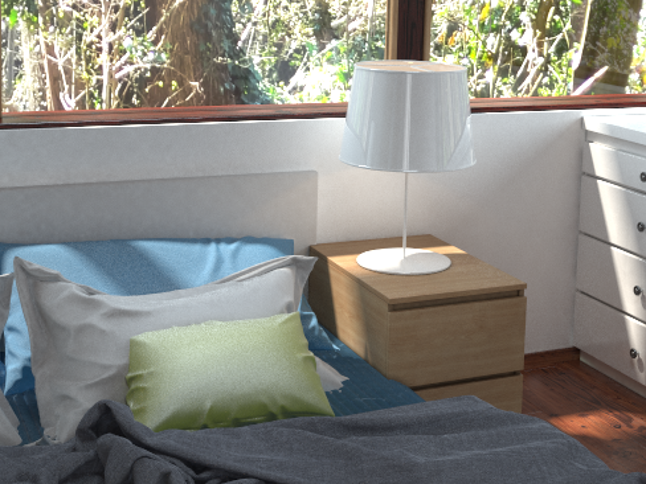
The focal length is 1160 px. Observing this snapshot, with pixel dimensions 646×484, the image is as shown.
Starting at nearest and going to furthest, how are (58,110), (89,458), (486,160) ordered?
(89,458) < (58,110) < (486,160)

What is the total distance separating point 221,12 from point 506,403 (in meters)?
1.45

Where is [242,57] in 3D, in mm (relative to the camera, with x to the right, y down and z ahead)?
(-250, -576, 3595)

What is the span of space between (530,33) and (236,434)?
208 cm

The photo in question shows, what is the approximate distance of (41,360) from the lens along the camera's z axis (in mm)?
2901

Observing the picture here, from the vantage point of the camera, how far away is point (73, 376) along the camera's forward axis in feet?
9.30

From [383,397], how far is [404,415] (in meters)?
0.50

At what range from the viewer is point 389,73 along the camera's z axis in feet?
10.4

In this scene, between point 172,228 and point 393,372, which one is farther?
point 172,228

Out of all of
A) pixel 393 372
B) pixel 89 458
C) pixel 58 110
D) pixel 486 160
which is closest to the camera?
pixel 89 458

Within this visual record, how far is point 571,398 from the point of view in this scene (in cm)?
382

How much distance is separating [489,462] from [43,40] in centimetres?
185

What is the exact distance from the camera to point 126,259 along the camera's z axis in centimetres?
326

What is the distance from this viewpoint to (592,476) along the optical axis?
7.56 ft

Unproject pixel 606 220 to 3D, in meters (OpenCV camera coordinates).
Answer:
(0.96, -0.07, 3.87)

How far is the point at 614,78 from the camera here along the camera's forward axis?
4135 mm

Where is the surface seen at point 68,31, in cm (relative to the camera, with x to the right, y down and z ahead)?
(-74, -62, 338)

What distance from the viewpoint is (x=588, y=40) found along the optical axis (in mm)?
4054

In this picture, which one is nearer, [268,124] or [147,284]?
[147,284]

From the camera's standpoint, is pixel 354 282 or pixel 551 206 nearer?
pixel 354 282

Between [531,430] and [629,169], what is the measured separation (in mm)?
1512

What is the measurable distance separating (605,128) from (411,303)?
3.68ft

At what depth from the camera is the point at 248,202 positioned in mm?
3530
